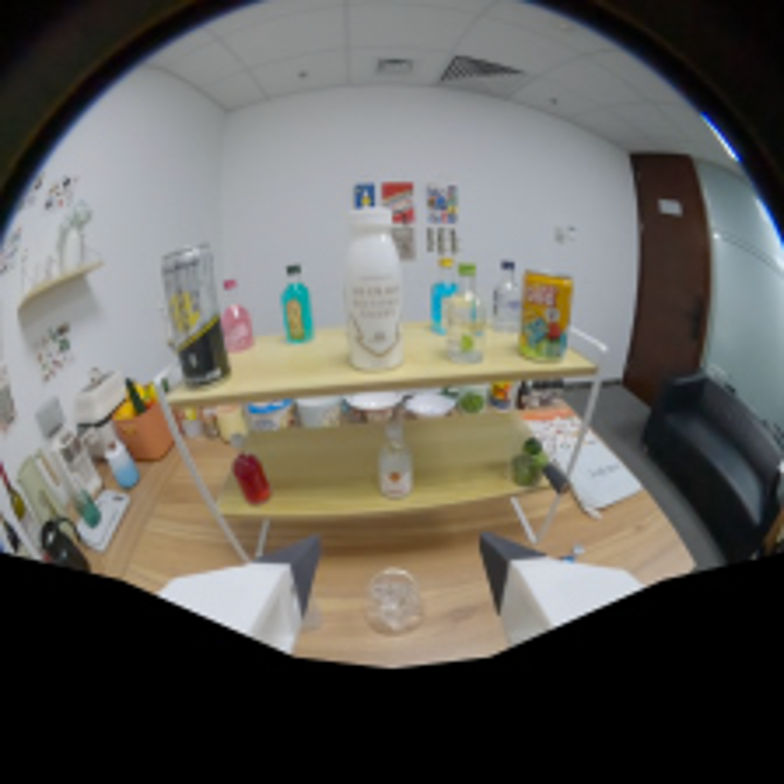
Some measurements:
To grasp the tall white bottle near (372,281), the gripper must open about 4.9 cm.
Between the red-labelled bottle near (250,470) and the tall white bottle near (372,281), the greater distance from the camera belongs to the red-labelled bottle.
